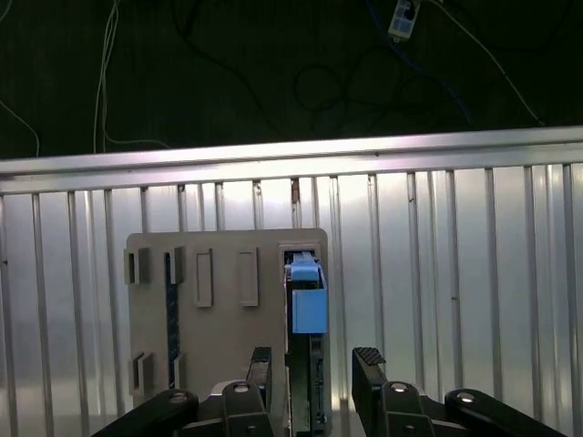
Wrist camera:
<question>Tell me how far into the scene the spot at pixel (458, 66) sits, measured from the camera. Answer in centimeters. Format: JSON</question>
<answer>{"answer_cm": 118.4}</answer>
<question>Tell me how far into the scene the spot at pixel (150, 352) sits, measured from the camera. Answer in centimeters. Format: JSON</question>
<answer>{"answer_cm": 37.1}</answer>
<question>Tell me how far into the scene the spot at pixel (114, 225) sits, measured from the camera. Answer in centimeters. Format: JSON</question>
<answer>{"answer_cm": 38.0}</answer>
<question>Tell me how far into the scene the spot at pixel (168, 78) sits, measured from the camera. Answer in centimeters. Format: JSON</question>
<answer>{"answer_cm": 122.3}</answer>
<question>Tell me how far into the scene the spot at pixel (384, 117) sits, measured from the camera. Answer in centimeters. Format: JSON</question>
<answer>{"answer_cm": 119.6}</answer>
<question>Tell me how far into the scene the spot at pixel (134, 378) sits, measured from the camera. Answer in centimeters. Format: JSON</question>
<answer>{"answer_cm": 35.0}</answer>
